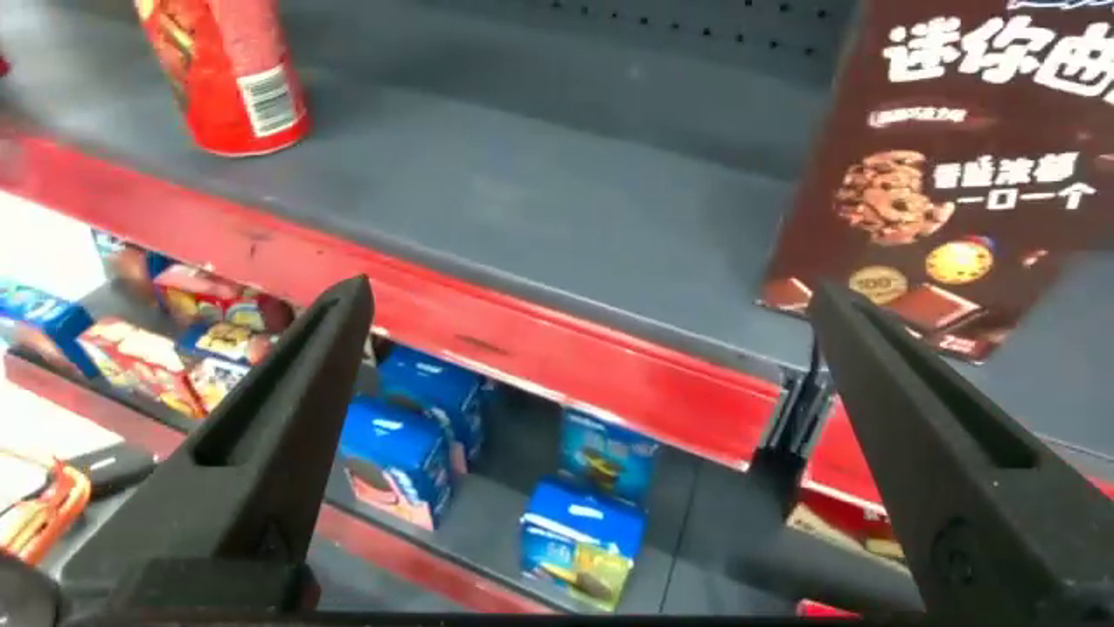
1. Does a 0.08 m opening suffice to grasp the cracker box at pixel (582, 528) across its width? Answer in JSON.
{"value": false}
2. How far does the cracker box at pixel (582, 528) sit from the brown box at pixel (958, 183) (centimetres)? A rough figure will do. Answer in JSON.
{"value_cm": 38}
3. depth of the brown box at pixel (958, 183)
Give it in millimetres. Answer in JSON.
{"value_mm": 181}
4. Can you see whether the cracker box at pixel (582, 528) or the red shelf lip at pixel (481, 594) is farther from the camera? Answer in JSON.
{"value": "red shelf lip"}
